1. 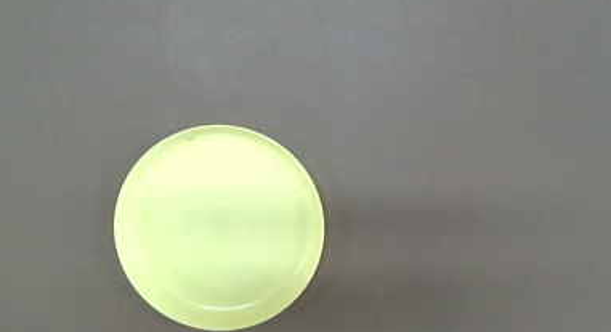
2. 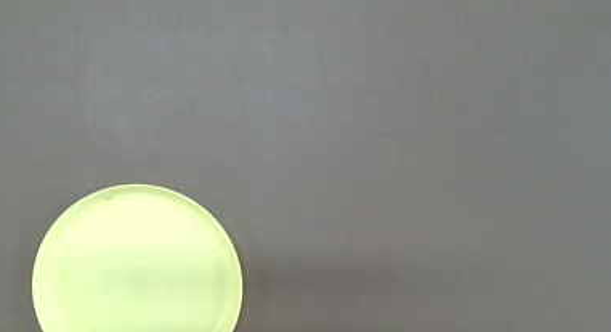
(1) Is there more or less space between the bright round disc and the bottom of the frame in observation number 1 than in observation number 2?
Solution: more
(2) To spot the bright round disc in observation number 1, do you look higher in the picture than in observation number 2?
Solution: yes
